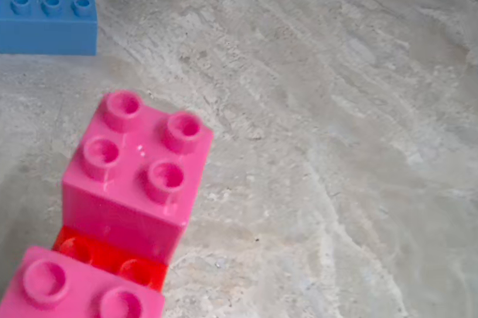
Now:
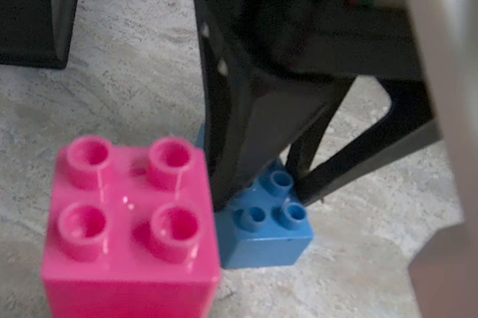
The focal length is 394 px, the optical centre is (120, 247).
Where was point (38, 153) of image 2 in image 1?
[151, 11]
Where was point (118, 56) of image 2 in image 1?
out of view
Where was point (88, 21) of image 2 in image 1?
out of view
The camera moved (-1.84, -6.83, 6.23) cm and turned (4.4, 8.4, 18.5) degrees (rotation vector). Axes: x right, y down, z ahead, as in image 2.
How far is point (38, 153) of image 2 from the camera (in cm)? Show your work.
In image 1: (151, 11)
Lens distortion: small, but non-square pixels can throw off triangulation
Depth ≈ 17.9 cm
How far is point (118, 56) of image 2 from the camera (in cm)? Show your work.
In image 1: out of view, so can't triangulate
Depth ≈ 22.7 cm
